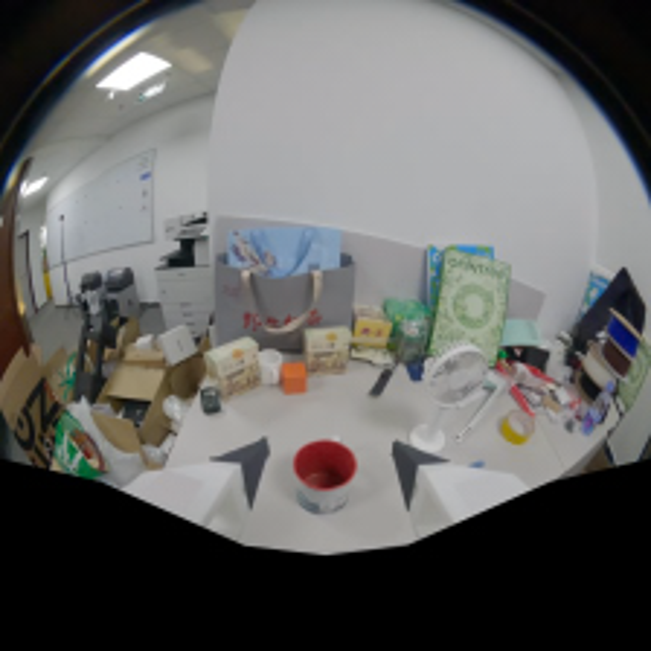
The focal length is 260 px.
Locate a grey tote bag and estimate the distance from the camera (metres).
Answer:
(283,306), 0.540 metres

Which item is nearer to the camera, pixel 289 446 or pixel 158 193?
pixel 289 446

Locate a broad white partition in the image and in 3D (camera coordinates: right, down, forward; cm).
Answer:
(422,132), at (25.8, -51.9, 48.2)

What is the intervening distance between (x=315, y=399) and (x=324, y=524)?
0.911ft

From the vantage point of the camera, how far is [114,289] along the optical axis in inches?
89.24

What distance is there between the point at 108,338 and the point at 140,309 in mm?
1907

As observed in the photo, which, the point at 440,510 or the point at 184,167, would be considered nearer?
the point at 440,510

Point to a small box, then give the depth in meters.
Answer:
[326,350], 0.557 meters

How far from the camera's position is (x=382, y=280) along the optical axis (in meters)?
0.696

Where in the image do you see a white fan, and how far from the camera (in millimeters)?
(454, 385), 347 millimeters

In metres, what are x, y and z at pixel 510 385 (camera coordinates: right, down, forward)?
(0.498, 0.156, 0.539)

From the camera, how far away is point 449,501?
0.061 meters

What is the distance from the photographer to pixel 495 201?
567 mm

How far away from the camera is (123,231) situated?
2354mm

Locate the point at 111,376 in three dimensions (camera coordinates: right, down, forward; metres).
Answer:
(-1.477, 0.340, 1.251)

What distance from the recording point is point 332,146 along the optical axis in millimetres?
519

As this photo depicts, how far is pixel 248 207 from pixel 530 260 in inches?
36.86

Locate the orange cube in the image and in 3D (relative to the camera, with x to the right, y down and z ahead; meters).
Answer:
[294, 376], at (-0.063, 0.102, 0.516)

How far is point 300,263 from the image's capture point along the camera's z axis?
593 millimetres

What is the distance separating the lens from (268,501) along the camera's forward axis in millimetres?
313

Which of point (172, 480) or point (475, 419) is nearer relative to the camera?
point (172, 480)

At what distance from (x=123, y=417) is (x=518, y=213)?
2.202 metres

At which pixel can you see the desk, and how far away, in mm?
(350, 414), 492 mm
